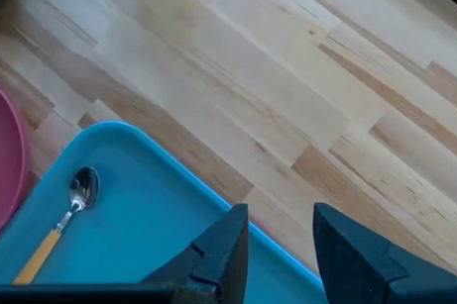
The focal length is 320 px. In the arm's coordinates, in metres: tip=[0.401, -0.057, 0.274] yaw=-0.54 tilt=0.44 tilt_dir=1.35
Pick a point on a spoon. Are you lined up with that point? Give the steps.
Spoon: at (83, 185)
Going straight down, the gripper lands at: (297, 190)
Gap right in the image ~ -0.257 m
Gap up in the image ~ 0.005 m
Image right, in the arm's axes = (cos(yaw), sin(yaw)) = (cos(-0.54), sin(-0.54)) = (0.858, -0.514)
Image up, in the arm's axes = (-sin(yaw), cos(yaw)) = (0.514, 0.858)
Move = gap right * image right + gap up * image up = -0.257 * (0.858, -0.514) + 0.005 * (0.514, 0.858) = (-0.218, 0.136) m
Target = tip + move = (0.401, -0.057) + (-0.218, 0.136) = (0.183, 0.079) m
Length of the move = sqrt((-0.218)**2 + 0.136**2) = 0.257 m
Lined up (within 0.02 m)? 0.257 >= 0.02, so no
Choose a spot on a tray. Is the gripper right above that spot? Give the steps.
Tray: at (159, 206)
Going straight down, the gripper lands at: (297, 190)
Gap right in the image ~ -0.172 m
Gap up in the image ~ -0.021 m
Image right, in the arm's axes = (cos(yaw), sin(yaw)) = (cos(-0.54), sin(-0.54)) = (0.858, -0.514)
Image up, in the arm's axes = (-sin(yaw), cos(yaw)) = (0.514, 0.858)
Move = gap right * image right + gap up * image up = -0.172 * (0.858, -0.514) + (-0.021) * (0.514, 0.858) = (-0.158, 0.070) m
Target = tip + move = (0.401, -0.057) + (-0.158, 0.070) = (0.243, 0.013) m
Length of the move = sqrt((-0.158)**2 + 0.070**2) = 0.173 m
Lined up (within 0.02 m)? 0.173 >= 0.02, so no
